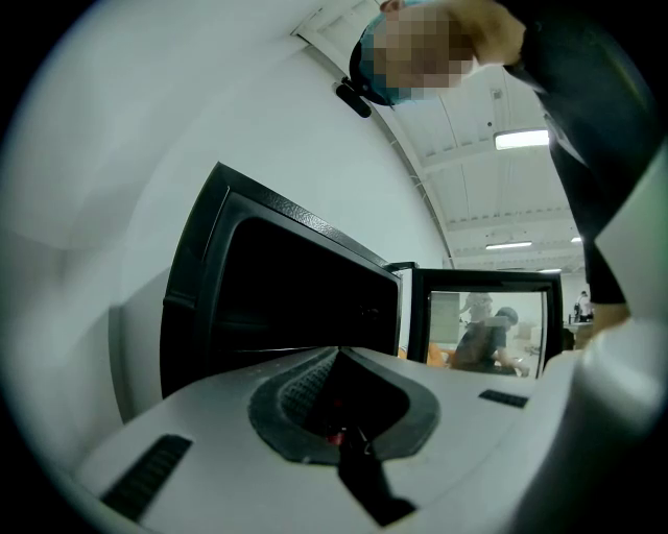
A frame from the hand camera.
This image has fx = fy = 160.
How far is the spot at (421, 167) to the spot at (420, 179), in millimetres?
~192 mm.
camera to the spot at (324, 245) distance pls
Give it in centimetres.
~18.7 cm.
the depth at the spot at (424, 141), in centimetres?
~163.6 cm.
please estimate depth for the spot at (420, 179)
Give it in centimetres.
~202.8 cm.
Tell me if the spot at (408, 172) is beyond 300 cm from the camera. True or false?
False.
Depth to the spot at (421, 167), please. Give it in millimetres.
~1953 mm.
